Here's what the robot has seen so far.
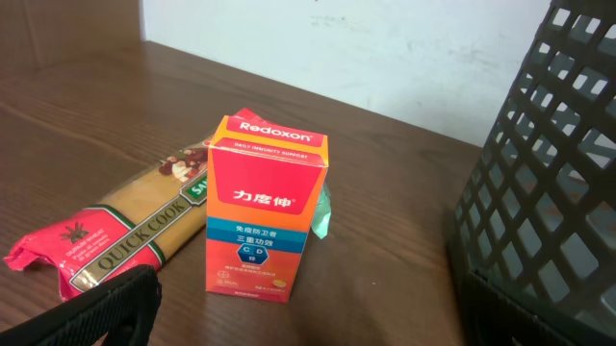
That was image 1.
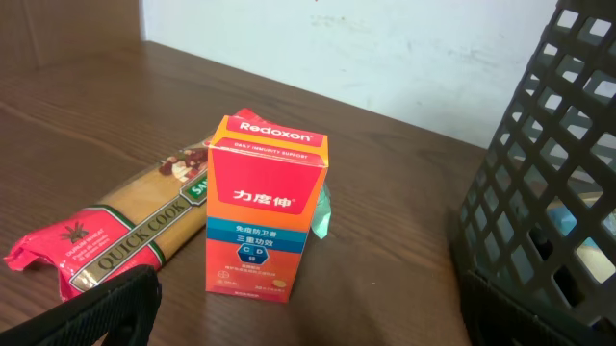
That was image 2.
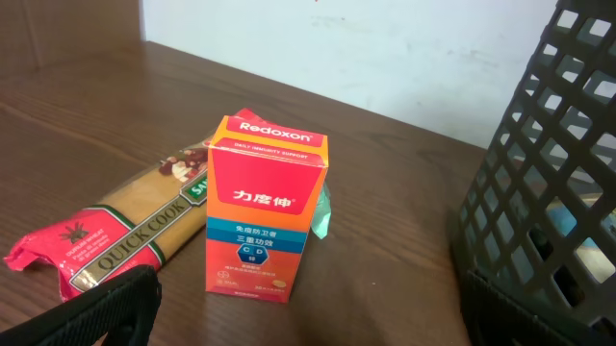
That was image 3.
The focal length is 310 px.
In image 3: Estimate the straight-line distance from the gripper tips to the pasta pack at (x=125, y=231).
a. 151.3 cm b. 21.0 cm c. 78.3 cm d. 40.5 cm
b.

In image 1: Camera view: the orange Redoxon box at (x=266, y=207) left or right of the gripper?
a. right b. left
b.

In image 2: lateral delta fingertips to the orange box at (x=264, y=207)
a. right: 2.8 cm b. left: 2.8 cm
b.

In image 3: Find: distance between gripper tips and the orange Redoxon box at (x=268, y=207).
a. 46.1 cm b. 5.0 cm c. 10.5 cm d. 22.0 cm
c.

